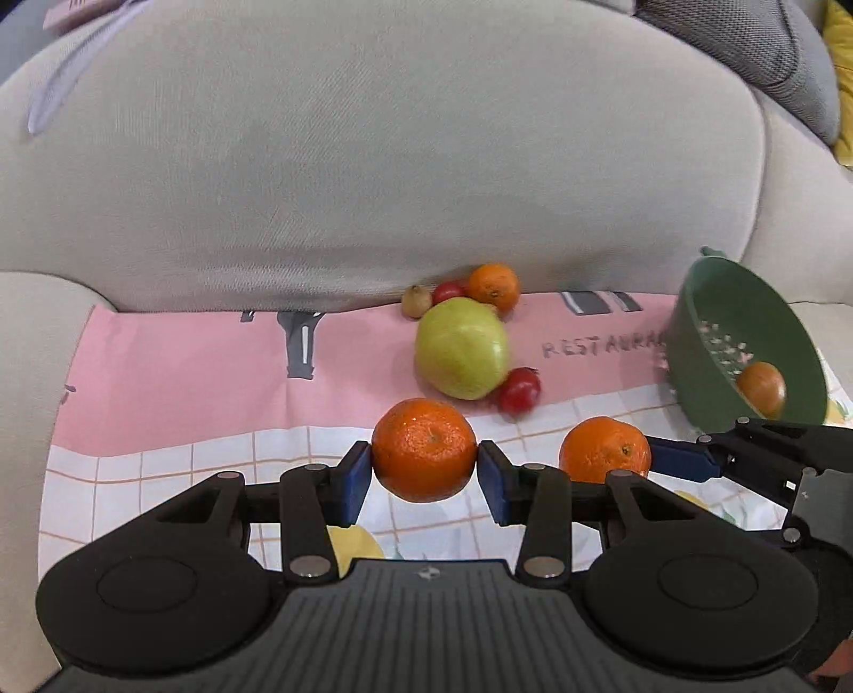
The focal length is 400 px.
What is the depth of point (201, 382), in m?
0.252
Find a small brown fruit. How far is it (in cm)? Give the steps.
Position in the image: (417, 300)
Edge pixels: (416, 285), (416, 319)
Span in pixels = 319 − 285 = 34 px
Real span ≈ 2.7 cm
Distance = focal length × real span ÷ span in pixels = 400 × 2.7 ÷ 34 = 31.8 cm
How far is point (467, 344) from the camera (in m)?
0.248
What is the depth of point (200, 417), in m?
0.235
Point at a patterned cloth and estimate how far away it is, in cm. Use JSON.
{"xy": [176, 373], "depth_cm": 25.6}
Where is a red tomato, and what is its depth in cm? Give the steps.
Position in the image: (518, 391)
Edge pixels: (519, 368), (519, 414)
Span in pixels = 414 − 368 = 46 px
Real span ≈ 3.2 cm
Distance = focal length × real span ÷ span in pixels = 400 × 3.2 ÷ 46 = 27.8 cm
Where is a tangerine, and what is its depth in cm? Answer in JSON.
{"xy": [423, 450], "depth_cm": 13.3}
